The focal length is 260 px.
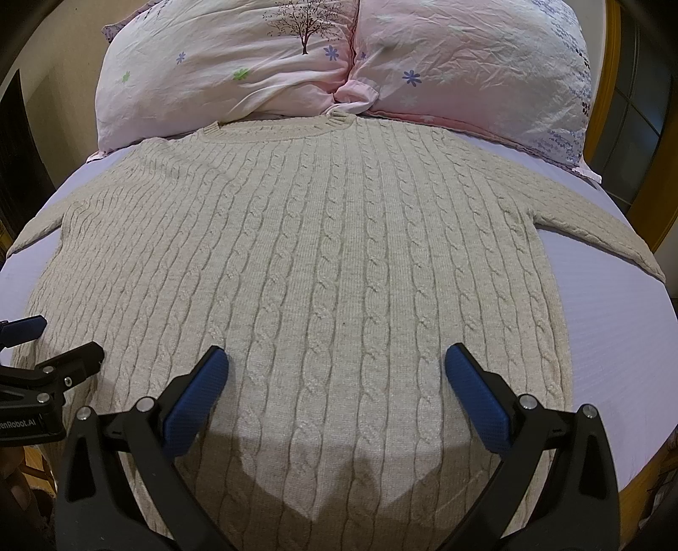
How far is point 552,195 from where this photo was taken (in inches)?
8.59

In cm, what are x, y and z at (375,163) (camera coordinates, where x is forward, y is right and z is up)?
(21.7, 3.4, 10.3)

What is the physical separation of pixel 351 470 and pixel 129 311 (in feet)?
0.494

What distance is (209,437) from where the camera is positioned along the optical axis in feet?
0.289

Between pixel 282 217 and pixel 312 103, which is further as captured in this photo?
pixel 312 103

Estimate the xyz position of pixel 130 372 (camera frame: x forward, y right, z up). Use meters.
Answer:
(0.100, -0.111, -0.050)

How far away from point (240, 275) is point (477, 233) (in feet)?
0.512

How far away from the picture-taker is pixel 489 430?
0.064 m

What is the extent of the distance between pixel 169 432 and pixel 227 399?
4.6 cm

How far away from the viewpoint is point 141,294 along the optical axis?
0.428 feet

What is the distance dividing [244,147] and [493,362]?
0.962ft

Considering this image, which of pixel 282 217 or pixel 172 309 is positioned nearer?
pixel 172 309

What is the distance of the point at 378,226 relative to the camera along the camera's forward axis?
16.5cm

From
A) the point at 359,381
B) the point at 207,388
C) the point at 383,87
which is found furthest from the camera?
the point at 383,87

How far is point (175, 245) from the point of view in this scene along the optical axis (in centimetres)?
15.6

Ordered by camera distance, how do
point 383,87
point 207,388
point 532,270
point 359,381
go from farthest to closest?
point 383,87 > point 532,270 > point 359,381 > point 207,388

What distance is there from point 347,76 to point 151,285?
37.9 cm

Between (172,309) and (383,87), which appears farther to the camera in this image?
(383,87)

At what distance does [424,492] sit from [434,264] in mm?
120

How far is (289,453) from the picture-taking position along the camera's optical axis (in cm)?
8.7

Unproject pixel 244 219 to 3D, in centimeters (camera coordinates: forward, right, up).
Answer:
(17.1, -6.5, 4.1)

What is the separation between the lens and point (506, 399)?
6.4 centimetres

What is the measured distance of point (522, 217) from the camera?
161 mm
